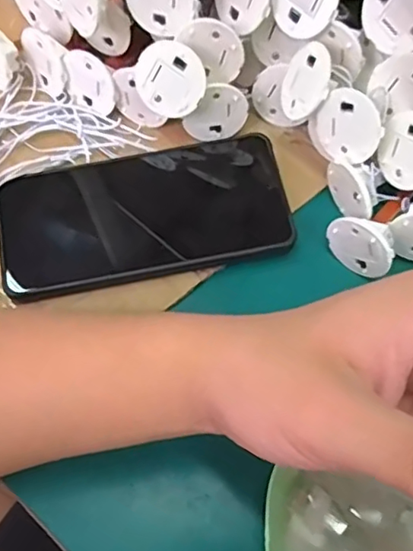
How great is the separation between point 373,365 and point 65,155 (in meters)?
0.25

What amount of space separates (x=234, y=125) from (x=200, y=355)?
0.663ft

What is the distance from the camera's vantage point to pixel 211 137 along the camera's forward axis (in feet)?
1.17

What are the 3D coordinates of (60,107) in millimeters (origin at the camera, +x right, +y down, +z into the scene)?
(-92, -103, 368)

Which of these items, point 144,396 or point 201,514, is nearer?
point 144,396

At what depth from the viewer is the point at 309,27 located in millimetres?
318

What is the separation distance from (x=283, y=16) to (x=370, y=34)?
0.05 m

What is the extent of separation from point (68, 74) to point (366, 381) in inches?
11.07

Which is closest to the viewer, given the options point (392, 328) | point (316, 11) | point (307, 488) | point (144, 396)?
point (392, 328)

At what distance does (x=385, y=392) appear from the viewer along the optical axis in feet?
0.52

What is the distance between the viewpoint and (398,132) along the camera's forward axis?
1.024 ft

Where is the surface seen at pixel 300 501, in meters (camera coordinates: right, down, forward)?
(0.046, 0.110, 0.264)

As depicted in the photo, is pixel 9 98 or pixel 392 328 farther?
pixel 9 98

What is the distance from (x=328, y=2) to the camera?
1.011 feet

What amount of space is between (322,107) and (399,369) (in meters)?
0.19

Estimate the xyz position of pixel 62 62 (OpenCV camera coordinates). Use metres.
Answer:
(-0.086, -0.126, 0.355)

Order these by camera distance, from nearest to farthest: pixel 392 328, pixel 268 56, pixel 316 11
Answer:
pixel 392 328
pixel 316 11
pixel 268 56

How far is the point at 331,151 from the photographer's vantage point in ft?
1.07

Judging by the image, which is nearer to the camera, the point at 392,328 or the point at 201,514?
the point at 392,328

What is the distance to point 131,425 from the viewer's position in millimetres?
205

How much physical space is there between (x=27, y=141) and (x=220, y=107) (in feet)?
0.39

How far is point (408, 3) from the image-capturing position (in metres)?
0.30

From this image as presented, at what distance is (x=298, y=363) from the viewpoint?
6.38 inches
